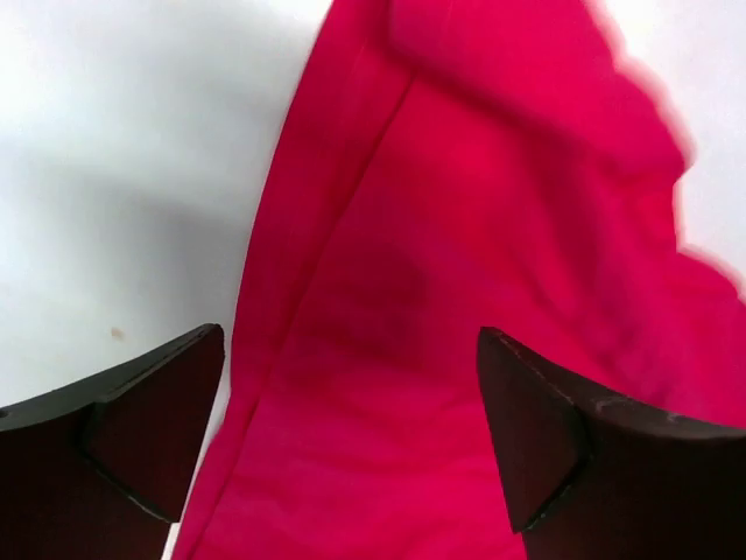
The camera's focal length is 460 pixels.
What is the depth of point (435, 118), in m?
0.160
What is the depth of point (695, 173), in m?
0.173
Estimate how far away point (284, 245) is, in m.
0.182
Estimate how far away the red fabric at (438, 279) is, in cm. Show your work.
Physical span ≈ 20.7 cm
Opposite edges: (243, 279), (731, 279)
Span in pixels = 731 − 243 = 488 px
Distance = focal length × physical span / span in pixels = 460 × 20.7 / 488 = 19.5 cm
